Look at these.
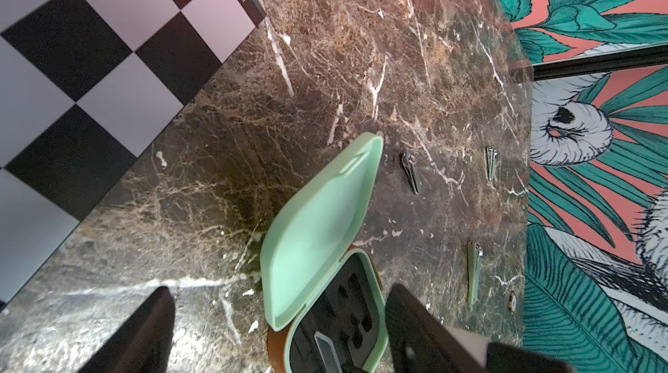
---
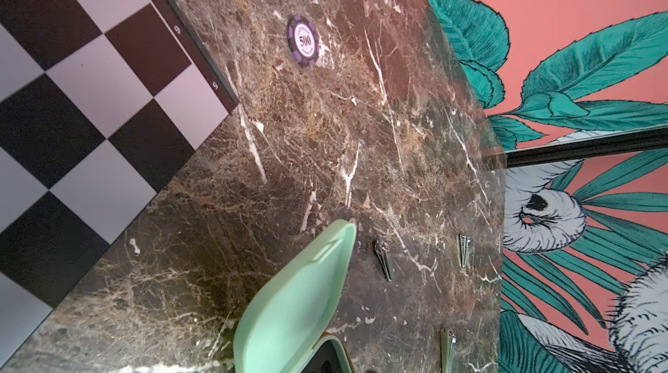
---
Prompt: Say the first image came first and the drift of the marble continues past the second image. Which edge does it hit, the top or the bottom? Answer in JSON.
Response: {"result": "the bottom"}

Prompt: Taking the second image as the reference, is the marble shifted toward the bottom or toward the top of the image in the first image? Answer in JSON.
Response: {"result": "toward the top"}

